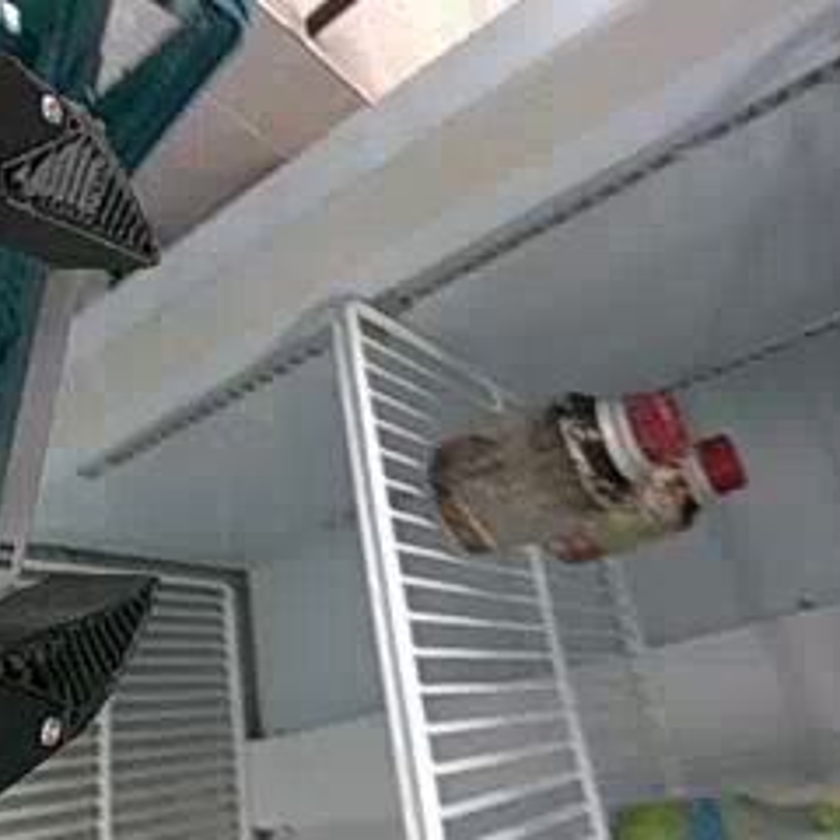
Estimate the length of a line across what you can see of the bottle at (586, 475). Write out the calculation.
True span ~ 12.6 cm
Endpoints: (448, 524), (689, 440)
Span in the image = sqrt((689 - 448)**2 + (524 - 440)**2) = 255 px
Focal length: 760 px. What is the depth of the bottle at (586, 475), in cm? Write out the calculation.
Distance from the camera = focal length * true span / span in the image = 760 * 12.6 / 255 = 37.6 cm
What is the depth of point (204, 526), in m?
0.743
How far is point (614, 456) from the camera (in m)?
0.365
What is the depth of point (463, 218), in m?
0.386
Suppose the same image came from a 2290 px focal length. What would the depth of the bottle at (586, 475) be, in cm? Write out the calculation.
Distance from the camera = focal length * true span / span in the image = 2290 * 12.6 / 255 = 113.2 cm
